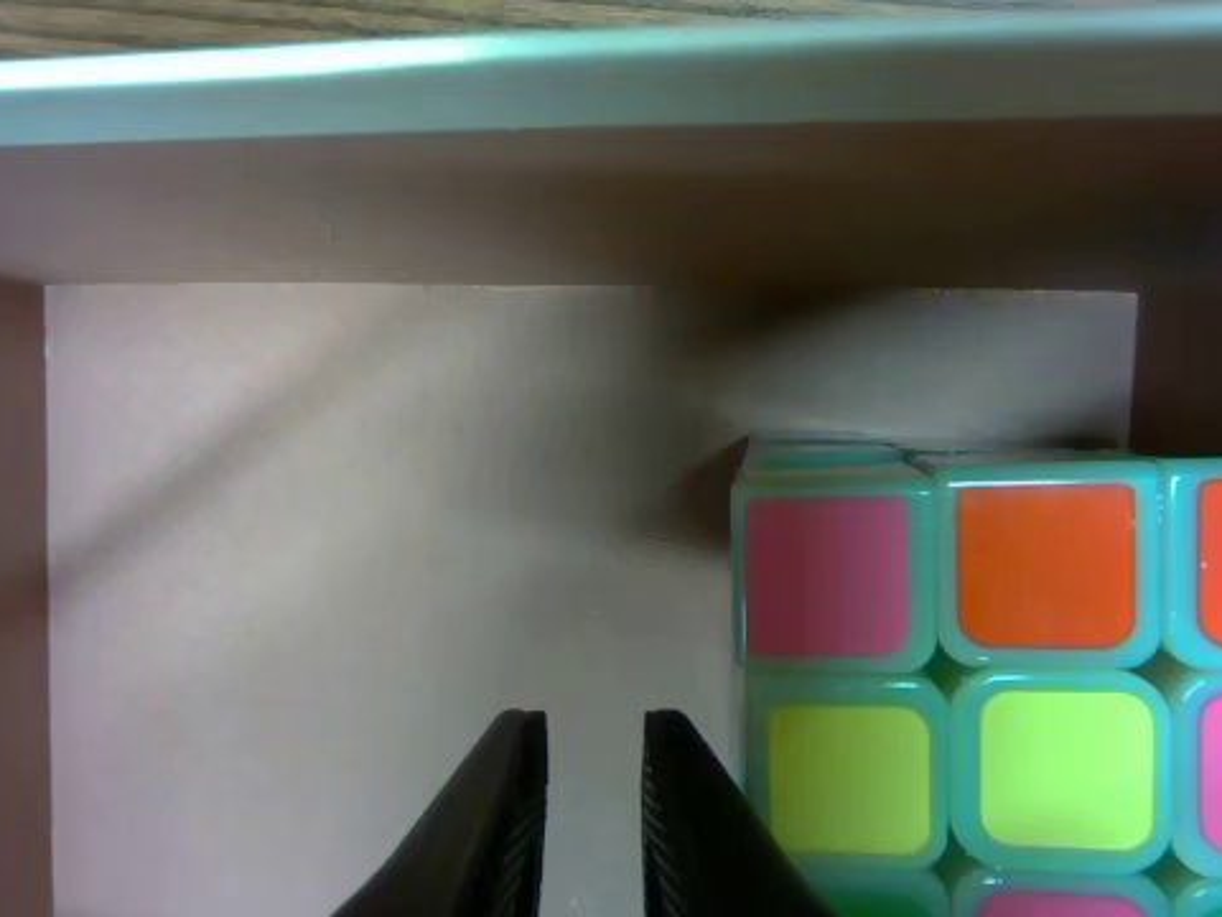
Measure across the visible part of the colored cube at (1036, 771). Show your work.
Actual size ≈ 1.9 cm
Endpoints: (953, 771), (1167, 771)
Apparent size = 1167 − 953 = 214 px
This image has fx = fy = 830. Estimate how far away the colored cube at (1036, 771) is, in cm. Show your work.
Depth = focal length × actual size / apparent size = 830 × 1.9 / 214 = 7.4 cm
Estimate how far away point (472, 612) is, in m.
0.146
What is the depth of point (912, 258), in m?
0.105
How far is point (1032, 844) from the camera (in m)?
0.078
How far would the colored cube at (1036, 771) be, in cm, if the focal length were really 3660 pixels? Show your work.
Depth = focal length × actual size / apparent size = 3660 × 1.9 / 214 = 32.5 cm
